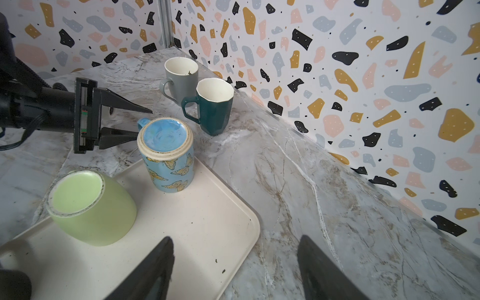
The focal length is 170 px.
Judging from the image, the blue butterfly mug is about 0.13 metres long.
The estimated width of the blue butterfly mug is 0.08 metres.
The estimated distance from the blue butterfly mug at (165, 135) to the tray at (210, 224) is 0.17 metres.
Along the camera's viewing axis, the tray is 0.31 metres out.
